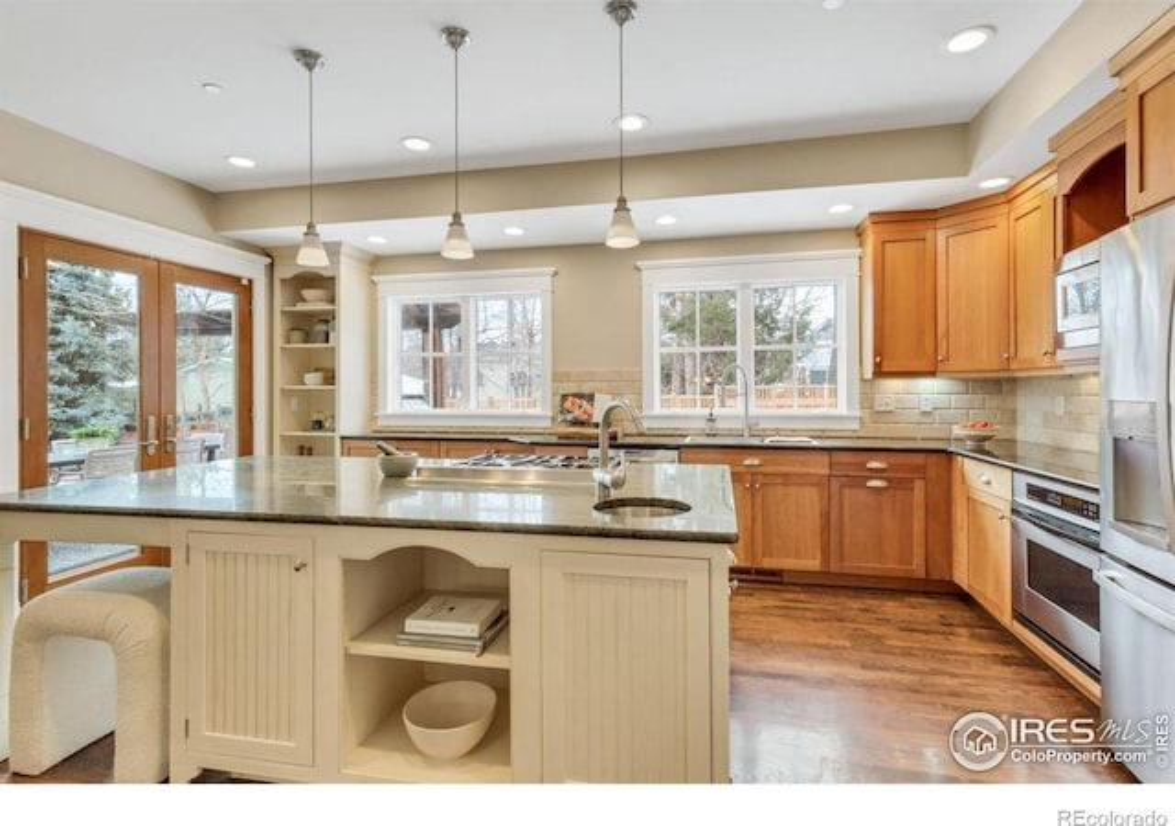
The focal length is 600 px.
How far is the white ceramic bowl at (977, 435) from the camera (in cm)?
356.4
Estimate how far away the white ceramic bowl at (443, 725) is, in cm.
198.7
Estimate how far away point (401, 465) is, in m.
2.350
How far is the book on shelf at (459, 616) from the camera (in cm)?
180.5
